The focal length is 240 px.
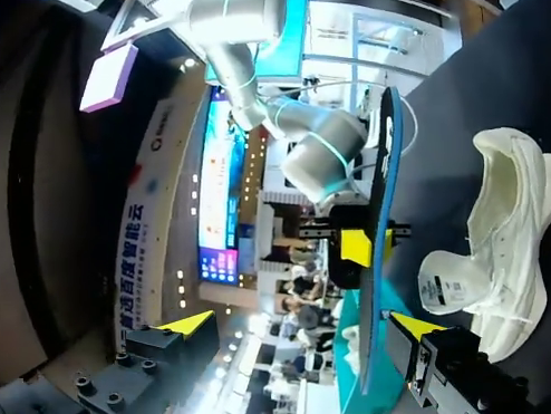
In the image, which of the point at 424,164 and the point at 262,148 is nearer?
the point at 424,164

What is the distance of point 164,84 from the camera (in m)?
5.671

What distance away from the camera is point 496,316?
0.150 meters

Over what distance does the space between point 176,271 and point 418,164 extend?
281.28 inches

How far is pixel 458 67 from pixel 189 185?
7205 millimetres

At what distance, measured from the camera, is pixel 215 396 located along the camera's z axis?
4921 millimetres

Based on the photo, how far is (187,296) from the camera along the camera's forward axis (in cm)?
676.3

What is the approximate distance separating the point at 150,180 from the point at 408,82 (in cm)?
633.0

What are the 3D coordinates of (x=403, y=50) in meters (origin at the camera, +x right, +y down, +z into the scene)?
(1.542, -2.075, 2.216)

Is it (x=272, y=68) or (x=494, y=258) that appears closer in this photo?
(x=494, y=258)

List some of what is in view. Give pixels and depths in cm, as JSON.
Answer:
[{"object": "insole", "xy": [379, 244], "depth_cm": 14.0}]

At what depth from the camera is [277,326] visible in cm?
623.6

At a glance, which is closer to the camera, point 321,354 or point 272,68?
point 272,68

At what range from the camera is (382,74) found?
327.6 centimetres

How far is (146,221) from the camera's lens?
5911mm

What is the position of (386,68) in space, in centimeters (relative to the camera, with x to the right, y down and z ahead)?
(72.7, -98.5, 130.1)

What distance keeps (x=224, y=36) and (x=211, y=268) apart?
739.3 centimetres

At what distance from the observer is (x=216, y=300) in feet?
22.597
